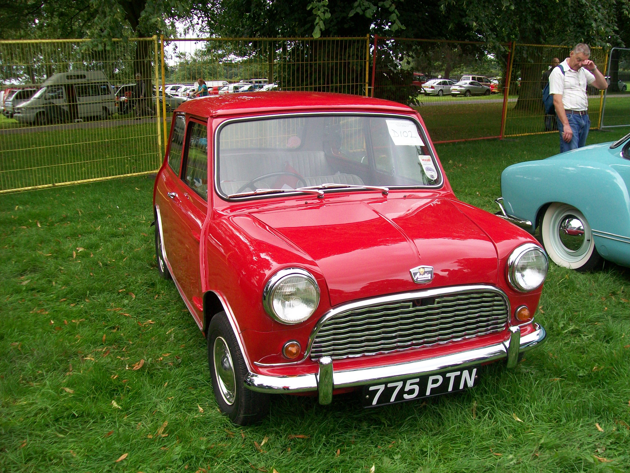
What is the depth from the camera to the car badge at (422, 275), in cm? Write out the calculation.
Edge pixels: (410, 272), (433, 272)
Physical span across the line of sight: about 8.7 cm
Span in the image = 433 - 410 = 23 px
Focal length: about 650 px
Distance = focal length * physical span / span in the image = 650 * 8.7 / 23 = 245.9 cm
